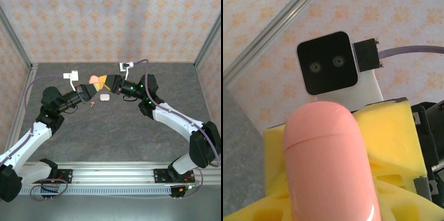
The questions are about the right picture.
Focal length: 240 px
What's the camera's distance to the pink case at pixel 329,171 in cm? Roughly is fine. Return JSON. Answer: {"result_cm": 6}
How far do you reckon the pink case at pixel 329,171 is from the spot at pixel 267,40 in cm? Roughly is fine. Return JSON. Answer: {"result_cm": 84}
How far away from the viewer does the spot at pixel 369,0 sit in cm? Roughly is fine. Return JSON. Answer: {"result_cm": 75}
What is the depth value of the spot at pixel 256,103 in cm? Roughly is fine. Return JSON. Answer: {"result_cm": 86}
